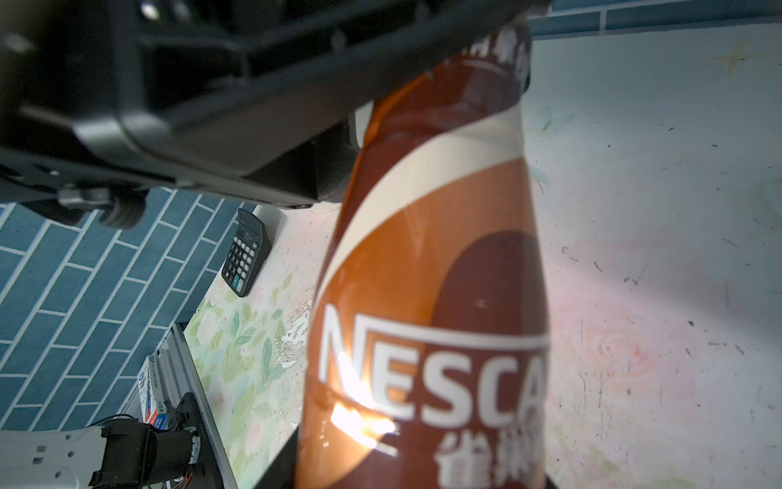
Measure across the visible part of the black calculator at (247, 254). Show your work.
Real size ≈ 14.4 cm
Edge pixels: (237, 294), (257, 218)
Size in pixels = √((257 - 237)² + (294 - 218)²) = 79 px
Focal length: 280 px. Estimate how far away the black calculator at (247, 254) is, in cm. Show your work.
Distance from the camera = focal length · real size / size in pixels = 280 · 14.4 / 79 = 51.0 cm
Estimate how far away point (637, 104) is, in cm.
28.2
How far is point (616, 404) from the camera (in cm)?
21.7
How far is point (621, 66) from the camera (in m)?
0.30
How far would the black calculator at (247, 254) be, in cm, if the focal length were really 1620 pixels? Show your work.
Distance from the camera = focal length · real size / size in pixels = 1620 · 14.4 / 79 = 295.3 cm
